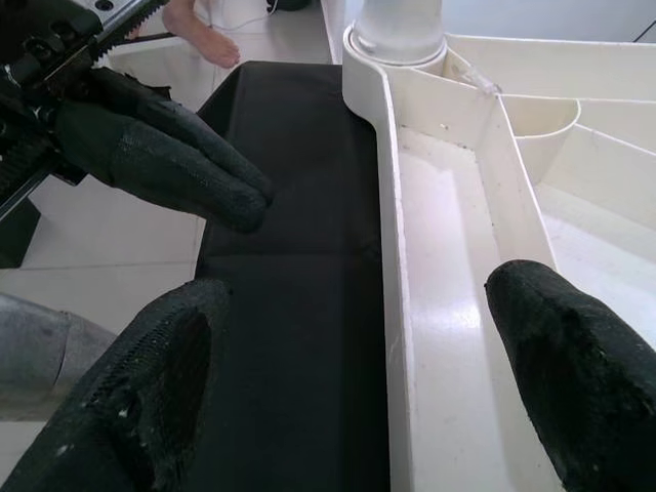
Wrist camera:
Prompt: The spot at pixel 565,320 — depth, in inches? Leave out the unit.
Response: 3

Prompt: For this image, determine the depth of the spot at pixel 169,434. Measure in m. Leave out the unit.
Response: 0.07

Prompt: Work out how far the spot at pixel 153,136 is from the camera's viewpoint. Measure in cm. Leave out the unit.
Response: 14

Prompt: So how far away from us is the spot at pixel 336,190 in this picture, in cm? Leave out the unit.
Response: 25

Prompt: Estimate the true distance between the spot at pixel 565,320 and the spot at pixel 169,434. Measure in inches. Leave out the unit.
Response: 3

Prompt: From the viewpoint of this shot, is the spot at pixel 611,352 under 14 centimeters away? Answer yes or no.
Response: yes

